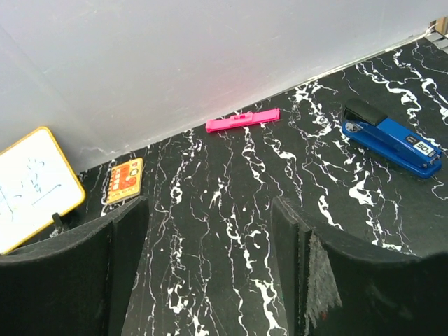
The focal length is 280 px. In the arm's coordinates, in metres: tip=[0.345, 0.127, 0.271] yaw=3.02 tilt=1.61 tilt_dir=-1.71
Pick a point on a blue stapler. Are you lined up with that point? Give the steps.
Blue stapler: pixel (388, 138)
Where the gripper would land, going straight down: (304, 314)
Gap right in the image ≈ 0.168 m
Gap up in the image ≈ 0.194 m
Image right, in the arm's axes = (cos(yaw), sin(yaw)) = (cos(3.02), sin(3.02)) = (-0.993, 0.121)
Image up, in the arm's axes = (-sin(yaw), cos(yaw)) = (-0.121, -0.993)
Move = gap right × image right + gap up × image up = 0.168 × (-0.993, 0.121) + 0.194 × (-0.121, -0.993) = (-0.190, -0.172) m
New position = tip + move = (0.345, 0.127) + (-0.190, -0.172) = (0.155, -0.045) m
Length of the move = √((-0.190)² + (-0.172)²) = 0.256 m
Lined up (within 0.02 m)? 0.256 ≥ 0.02, so no
